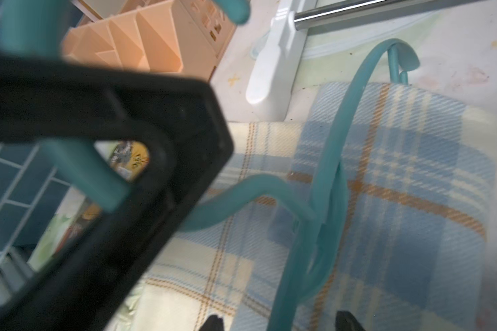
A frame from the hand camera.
(1) Is the gap between the fingertips and the peach organizer at column 142, row 33 smaller than 93cm?
Solution: Yes.
